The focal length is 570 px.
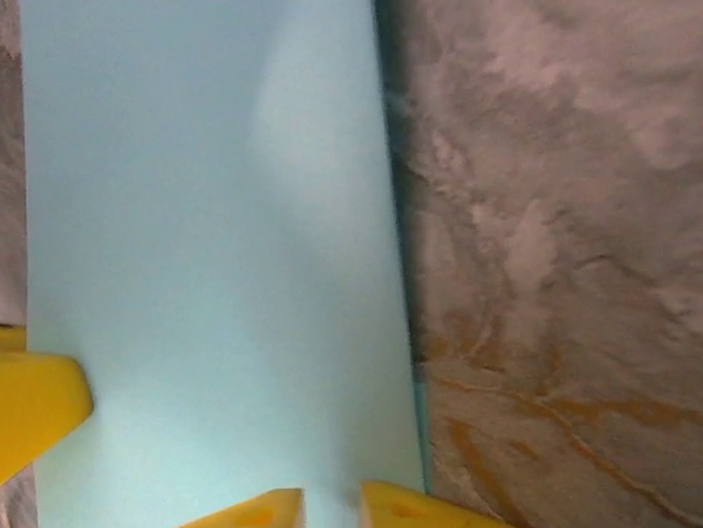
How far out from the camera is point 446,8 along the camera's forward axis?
0.063 metres

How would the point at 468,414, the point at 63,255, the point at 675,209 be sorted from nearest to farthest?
the point at 675,209, the point at 468,414, the point at 63,255

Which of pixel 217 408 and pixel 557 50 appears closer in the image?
pixel 557 50

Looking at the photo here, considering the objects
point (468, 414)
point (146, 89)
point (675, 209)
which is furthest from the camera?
point (146, 89)

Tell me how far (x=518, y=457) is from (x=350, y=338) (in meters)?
0.027

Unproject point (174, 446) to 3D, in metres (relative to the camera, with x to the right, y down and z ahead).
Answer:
(-0.037, 0.038, 0.116)

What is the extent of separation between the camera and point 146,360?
0.379 ft

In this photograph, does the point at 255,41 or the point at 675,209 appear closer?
the point at 675,209

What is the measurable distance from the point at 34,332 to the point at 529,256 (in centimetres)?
12.4

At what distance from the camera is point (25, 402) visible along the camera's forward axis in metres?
0.118

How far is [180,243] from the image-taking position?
0.333 feet

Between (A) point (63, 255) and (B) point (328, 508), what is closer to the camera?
(B) point (328, 508)

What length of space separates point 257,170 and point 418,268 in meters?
0.029

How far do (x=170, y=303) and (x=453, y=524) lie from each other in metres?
0.064

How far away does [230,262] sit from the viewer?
0.309ft

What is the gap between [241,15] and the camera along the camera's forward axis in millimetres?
82

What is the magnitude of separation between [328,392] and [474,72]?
1.96 inches

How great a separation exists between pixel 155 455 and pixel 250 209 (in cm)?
6.6

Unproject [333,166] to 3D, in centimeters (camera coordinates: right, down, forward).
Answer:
(-0.2, -1.3, 7.7)

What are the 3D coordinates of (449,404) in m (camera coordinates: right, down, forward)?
(0.013, 0.019, 0.077)

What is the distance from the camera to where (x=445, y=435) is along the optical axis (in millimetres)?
79

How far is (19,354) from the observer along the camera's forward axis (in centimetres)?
12.4

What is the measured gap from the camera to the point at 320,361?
0.087 metres
